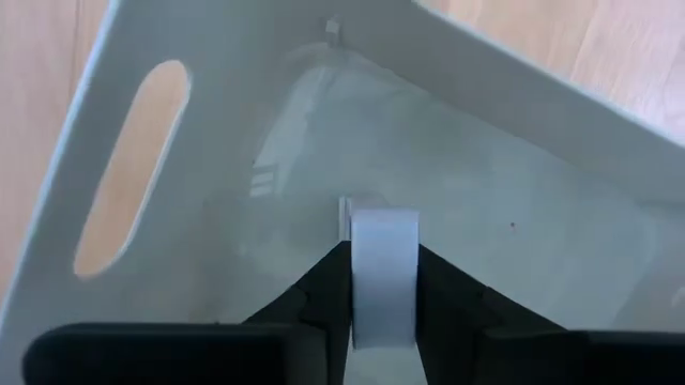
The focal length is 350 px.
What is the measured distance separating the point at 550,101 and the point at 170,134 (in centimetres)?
13.6

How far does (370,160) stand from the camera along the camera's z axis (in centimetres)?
14.3

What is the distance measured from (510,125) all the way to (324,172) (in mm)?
76

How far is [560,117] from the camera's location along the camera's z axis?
104 mm

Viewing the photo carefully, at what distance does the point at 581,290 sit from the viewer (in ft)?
0.50

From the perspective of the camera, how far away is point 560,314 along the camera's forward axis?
0.15 meters

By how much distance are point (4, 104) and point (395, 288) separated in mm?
168

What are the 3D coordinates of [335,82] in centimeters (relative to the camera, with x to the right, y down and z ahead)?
(-0.4, -4.5, 13.8)

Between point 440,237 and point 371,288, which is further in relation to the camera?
point 440,237

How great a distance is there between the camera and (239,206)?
0.15 meters

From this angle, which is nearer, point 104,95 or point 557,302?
point 104,95

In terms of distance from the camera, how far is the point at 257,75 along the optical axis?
0.14 m

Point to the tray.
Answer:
[130,128]

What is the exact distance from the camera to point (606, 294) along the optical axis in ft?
0.50

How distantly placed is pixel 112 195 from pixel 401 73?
12.9cm

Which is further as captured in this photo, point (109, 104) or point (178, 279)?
point (178, 279)

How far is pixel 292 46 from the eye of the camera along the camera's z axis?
135 millimetres

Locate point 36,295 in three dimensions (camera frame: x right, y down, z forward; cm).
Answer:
(-7.0, 2.3, 7.7)
